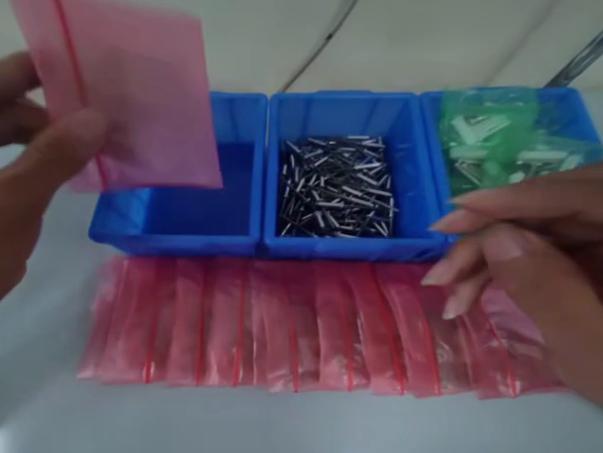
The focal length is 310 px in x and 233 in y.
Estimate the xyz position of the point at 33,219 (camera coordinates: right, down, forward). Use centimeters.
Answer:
(-11.1, -0.5, 11.9)

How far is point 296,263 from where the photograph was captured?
209 millimetres

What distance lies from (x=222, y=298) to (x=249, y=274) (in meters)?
0.028

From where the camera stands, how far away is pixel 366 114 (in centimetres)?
25.7

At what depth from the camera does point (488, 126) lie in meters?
0.231

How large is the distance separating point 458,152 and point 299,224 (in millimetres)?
113

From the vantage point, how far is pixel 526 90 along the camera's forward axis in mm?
245

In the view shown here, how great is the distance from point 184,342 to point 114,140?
14.5cm

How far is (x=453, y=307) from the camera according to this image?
143mm

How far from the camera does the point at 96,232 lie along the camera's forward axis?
16.8 cm

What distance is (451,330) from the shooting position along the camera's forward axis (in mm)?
184

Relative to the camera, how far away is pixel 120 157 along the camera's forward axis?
0.154m

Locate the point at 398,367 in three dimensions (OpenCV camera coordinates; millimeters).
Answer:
(55, 105, 169)

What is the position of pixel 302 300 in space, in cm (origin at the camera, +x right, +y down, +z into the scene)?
(0.1, 6.1, 18.8)

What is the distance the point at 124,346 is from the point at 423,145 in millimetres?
242

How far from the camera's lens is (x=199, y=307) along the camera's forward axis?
17.5 centimetres

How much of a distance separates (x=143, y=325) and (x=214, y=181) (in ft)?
0.396
